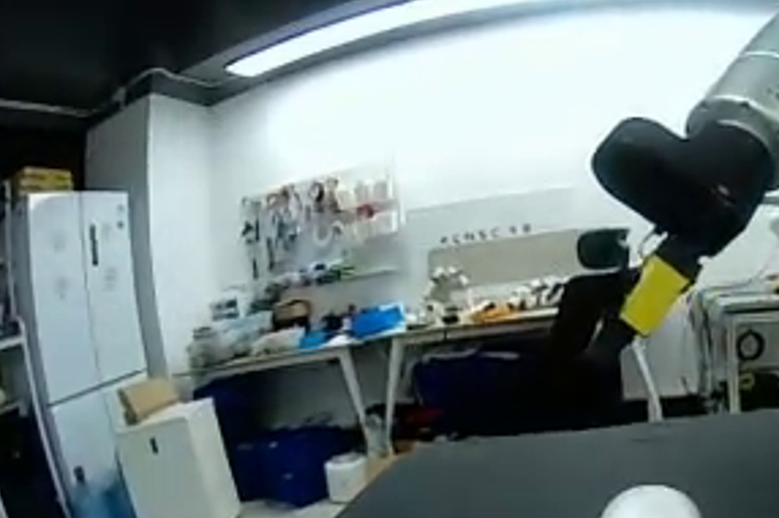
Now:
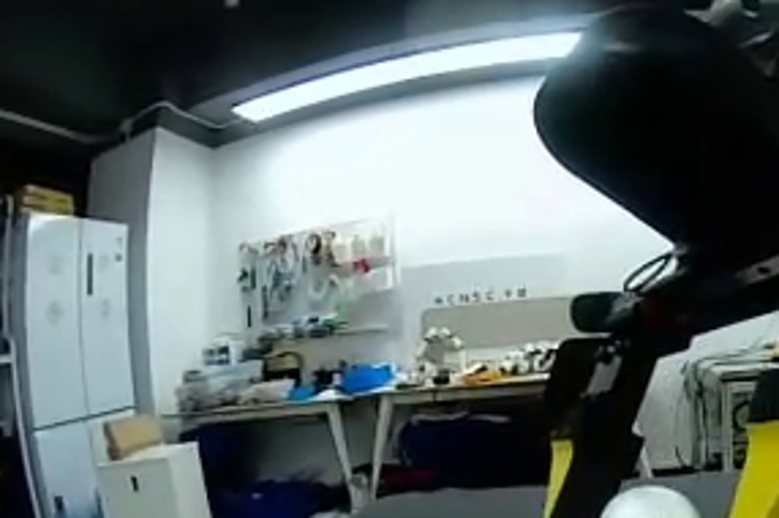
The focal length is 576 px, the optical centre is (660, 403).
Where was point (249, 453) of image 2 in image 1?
[263, 400]
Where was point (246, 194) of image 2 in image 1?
[245, 148]
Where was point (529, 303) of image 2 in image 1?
[535, 239]
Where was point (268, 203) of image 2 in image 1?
[267, 154]
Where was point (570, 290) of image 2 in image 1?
[576, 225]
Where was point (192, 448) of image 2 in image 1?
[207, 404]
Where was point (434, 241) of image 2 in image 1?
[437, 182]
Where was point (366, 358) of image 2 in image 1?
[374, 301]
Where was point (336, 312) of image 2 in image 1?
[342, 257]
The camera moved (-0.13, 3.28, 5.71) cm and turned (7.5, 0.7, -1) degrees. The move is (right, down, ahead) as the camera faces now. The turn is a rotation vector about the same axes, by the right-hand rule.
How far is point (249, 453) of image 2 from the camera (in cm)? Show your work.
In image 1: (263, 400)
Lens distortion: too large to triangulate
Estimated depth ≈ 282.2 cm
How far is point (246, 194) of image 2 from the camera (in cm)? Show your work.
In image 1: (245, 148)
Lens distortion: too large to triangulate
Estimated depth ≈ 285.4 cm
